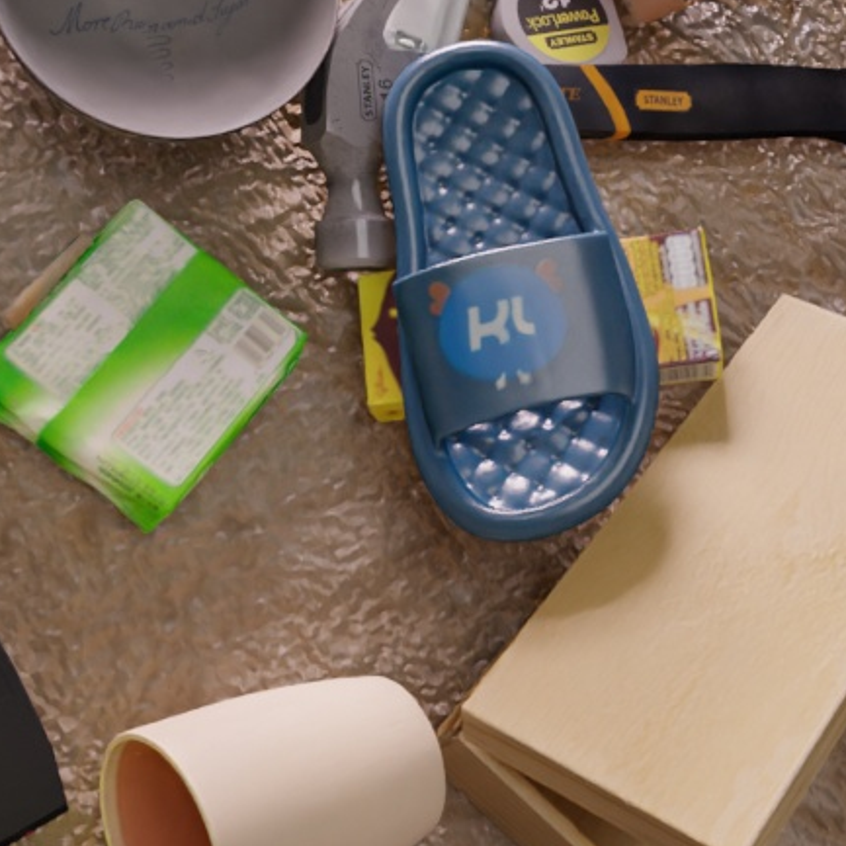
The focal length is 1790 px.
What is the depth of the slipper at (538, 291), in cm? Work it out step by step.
Opposite edges: (482, 41), (551, 537)
Real span across the view: about 20.0 cm
Span in pixels = sqrt((551 - 482)^2 + (537 - 41)^2) = 501 px
Depth = focal length * real span / span in pixels = 1790 * 20.0 / 501 = 71.5 cm
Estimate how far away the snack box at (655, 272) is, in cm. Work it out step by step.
Opposite edges: (361, 350), (718, 302)
Real span across the view: about 15.2 cm
Span in pixels = sqrt((718 - 361)^2 + (350 - 302)^2) = 360 px
Depth = focal length * real span / span in pixels = 1790 * 15.2 / 360 = 75.6 cm
